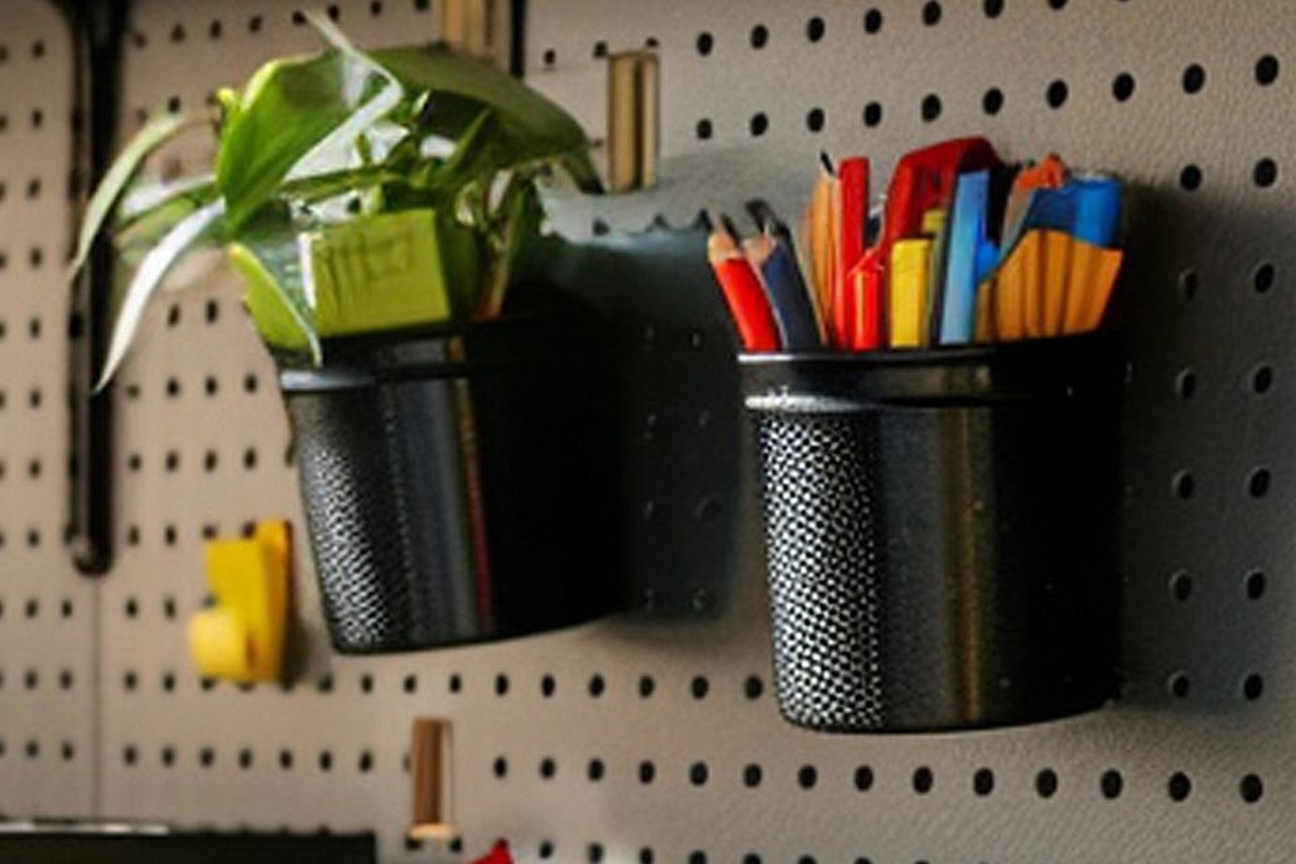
<question>Estimate how far from the lens the green plant is. Answer in metres.</question>
<answer>1.263</answer>
<question>Need depth of the black mesh cup at pixel 940,531 from the camera. Answer in metres.</question>
<answer>1.156</answer>
<question>Depth reading at the spot at pixel 243,26 in metres?</question>
<answer>1.458</answer>
